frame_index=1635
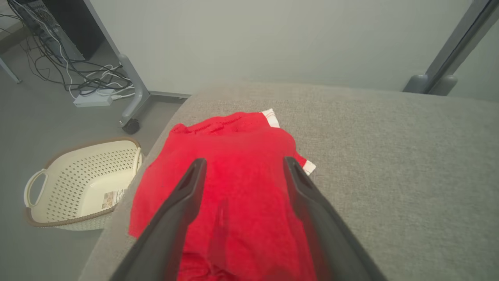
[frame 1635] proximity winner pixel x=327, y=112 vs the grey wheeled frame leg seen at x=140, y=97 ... pixel x=327, y=112
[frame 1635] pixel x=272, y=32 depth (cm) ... 51.1
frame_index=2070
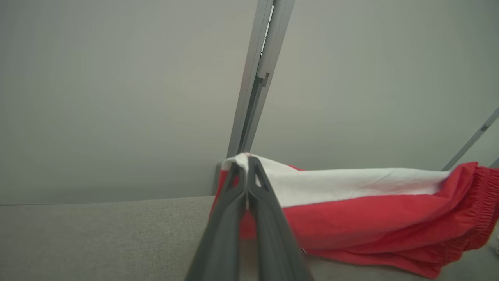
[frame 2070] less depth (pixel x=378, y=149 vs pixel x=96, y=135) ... pixel x=96, y=135
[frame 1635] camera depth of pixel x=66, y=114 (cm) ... 91.7
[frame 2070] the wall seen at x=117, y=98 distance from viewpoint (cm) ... 40.9
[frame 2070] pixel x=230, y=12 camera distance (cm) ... 36.8
